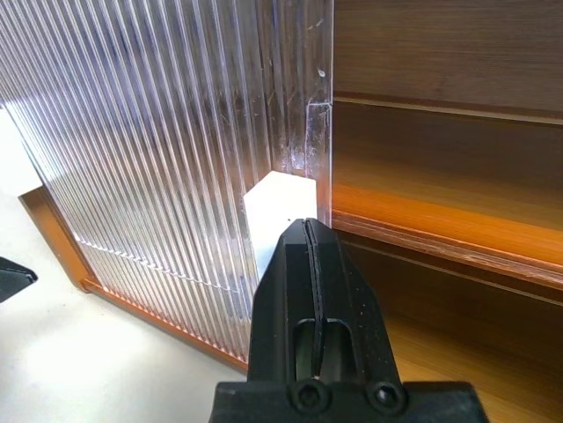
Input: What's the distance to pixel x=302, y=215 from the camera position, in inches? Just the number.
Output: 4.8
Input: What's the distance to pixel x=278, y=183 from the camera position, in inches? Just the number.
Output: 5.0
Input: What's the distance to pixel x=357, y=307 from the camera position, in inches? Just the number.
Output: 2.9
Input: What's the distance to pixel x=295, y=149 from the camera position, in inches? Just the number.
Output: 4.8
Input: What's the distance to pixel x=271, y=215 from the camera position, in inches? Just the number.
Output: 5.0
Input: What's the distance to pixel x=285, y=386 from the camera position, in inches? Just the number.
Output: 2.3
